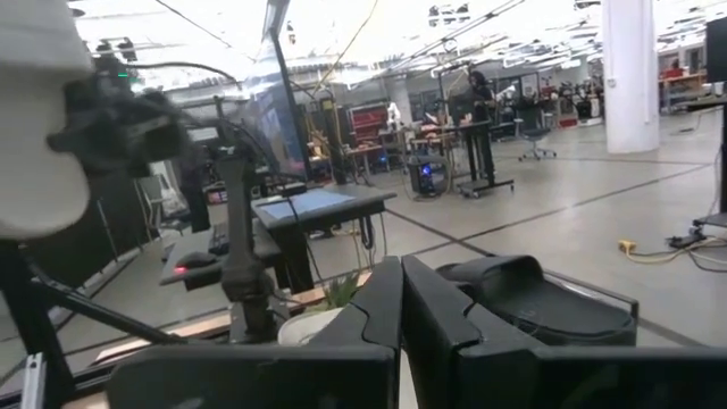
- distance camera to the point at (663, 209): 127 in
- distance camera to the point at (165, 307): 121 in
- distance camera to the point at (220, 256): 46 in
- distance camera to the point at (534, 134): 225 in
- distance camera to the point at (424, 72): 211 in
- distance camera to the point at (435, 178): 209 in
